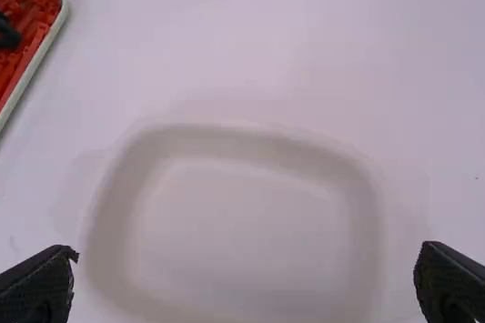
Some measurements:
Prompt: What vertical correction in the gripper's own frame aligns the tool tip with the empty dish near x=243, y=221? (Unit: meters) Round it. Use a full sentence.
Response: In the end effector's frame, the vertical correction needed to align with the empty dish near x=243, y=221 is 0.10 m down.

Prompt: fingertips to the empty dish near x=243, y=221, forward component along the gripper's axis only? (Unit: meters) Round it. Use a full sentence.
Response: The empty dish near x=243, y=221 lies ahead of the gripper tips, along the gripper axis, by 0.14 m.

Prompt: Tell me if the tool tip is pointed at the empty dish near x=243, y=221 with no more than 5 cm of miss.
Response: No.

